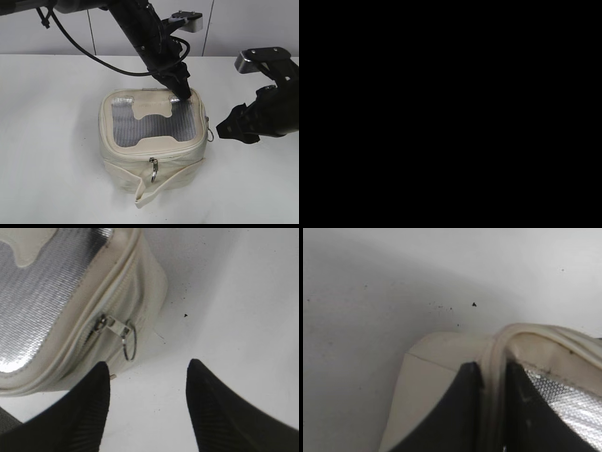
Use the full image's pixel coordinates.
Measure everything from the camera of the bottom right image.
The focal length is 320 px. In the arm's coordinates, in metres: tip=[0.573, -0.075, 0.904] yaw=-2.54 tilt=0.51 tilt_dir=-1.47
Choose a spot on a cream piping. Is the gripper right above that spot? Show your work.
Cream piping: pixel (495, 374)
Going straight down, the gripper lands at: (491, 396)
Gap right in the image ~ -0.002 m
Gap up in the image ~ 0.010 m
Image right, in the arm's axes = (cos(yaw), sin(yaw)) = (cos(-2.54), sin(-2.54)) = (-0.824, -0.566)
Image up, in the arm's axes = (-sin(yaw), cos(yaw)) = (0.566, -0.824)
Move = gap right * image right + gap up * image up = -0.002 * (-0.824, -0.566) + 0.010 * (0.566, -0.824) = (0.007, -0.007) m
Goal = tip + move = (0.573, -0.075) + (0.007, -0.007) = (0.580, -0.082) m
Distance to move = sqrt(0.007**2 + (-0.007)**2) = 0.010 m
Lined up (within 0.02 m)? 0.010 < 0.02, so yes
